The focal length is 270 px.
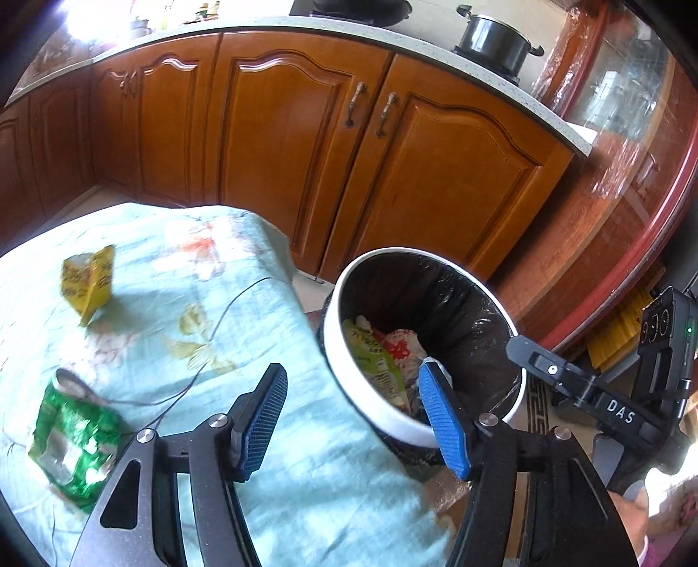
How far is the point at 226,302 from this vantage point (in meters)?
0.195

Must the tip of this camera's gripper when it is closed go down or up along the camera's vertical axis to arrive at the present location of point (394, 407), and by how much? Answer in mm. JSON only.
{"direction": "down", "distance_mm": 31}

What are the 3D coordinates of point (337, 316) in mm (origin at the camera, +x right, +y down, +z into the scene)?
(-10, 12, 186)

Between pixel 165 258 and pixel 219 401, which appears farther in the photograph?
pixel 165 258

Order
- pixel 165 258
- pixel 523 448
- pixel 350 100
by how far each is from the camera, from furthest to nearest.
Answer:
pixel 350 100 → pixel 165 258 → pixel 523 448

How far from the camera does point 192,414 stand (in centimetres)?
13.4

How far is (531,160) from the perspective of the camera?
414 millimetres

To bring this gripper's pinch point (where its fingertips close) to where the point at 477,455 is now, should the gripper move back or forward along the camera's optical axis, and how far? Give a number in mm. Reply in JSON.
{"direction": "back", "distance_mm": 65}

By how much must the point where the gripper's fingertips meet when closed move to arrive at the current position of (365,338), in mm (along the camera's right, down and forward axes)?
(13, 5, 133)

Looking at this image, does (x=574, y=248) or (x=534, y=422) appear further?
(x=534, y=422)

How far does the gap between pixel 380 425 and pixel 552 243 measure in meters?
0.681

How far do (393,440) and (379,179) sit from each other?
53.4 centimetres

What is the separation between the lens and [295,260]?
78.6cm

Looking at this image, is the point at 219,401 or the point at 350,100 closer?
the point at 219,401

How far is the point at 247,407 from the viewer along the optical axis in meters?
0.084

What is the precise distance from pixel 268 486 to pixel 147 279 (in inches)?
7.38

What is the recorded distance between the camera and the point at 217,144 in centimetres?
58.5

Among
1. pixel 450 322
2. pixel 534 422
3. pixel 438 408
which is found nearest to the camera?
pixel 438 408

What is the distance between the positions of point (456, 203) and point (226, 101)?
619 mm

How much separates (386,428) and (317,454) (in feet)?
0.157

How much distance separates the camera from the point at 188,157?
63.0 centimetres

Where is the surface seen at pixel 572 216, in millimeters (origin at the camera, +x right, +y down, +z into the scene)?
(550, -204, 487)

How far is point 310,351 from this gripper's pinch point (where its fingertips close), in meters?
0.064

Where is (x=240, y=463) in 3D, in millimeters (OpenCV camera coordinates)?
(-32, 47, 62)

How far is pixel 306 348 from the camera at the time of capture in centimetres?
18.9

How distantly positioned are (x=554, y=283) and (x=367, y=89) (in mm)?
603

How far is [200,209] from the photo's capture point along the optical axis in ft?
0.847
